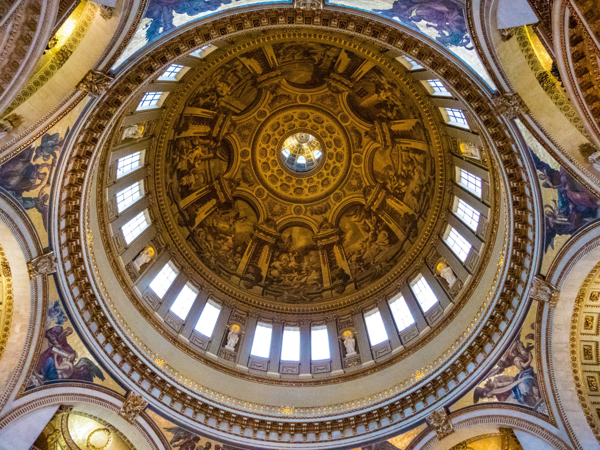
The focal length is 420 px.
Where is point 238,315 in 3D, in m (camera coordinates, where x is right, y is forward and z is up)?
(-4.01, 27.48, -5.93)

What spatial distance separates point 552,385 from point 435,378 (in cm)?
479

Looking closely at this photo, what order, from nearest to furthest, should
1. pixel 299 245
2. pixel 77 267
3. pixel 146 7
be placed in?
1. pixel 146 7
2. pixel 77 267
3. pixel 299 245

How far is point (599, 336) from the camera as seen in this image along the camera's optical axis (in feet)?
50.3

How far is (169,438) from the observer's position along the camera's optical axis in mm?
17938

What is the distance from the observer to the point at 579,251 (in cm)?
1437

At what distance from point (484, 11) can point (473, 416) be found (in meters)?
15.0

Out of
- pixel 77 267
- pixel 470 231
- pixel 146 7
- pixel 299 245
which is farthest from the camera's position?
pixel 299 245

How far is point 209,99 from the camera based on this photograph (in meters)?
28.0

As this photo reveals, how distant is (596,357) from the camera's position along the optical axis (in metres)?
15.3

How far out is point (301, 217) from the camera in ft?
112

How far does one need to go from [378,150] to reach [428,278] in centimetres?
1089

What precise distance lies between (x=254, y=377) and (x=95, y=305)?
9.34m

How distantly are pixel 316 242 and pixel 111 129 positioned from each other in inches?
725

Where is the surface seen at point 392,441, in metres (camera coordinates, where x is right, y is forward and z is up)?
(4.04, 18.30, -9.41)

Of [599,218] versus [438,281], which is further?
[438,281]

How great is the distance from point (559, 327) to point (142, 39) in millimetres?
17660

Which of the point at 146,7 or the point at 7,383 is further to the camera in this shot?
the point at 7,383

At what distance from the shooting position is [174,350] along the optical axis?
22.0 meters

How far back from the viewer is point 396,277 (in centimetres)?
2819

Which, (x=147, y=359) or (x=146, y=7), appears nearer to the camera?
(x=146, y=7)

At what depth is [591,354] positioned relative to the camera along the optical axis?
605 inches

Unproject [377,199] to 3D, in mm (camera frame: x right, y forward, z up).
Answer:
(5941, 32031, 1956)
